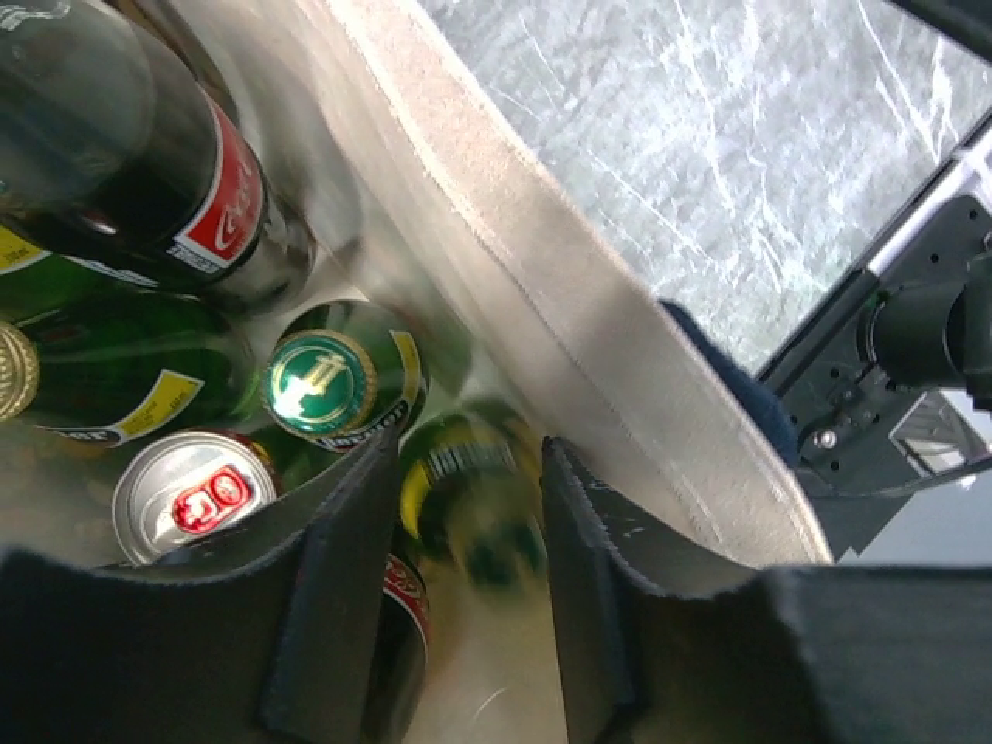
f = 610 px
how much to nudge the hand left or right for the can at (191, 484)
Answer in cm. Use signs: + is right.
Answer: -9.3
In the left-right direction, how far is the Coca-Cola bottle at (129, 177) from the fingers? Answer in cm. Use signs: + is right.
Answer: -7.8
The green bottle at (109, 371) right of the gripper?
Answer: No.
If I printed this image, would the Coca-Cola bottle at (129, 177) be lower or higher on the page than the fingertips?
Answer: Higher.
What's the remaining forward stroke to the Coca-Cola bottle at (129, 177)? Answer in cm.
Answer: 4.0
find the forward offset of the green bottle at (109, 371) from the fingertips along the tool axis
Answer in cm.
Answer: 4.2
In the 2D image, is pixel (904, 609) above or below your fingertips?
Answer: Below.
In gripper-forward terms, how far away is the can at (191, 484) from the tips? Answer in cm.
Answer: 1.5
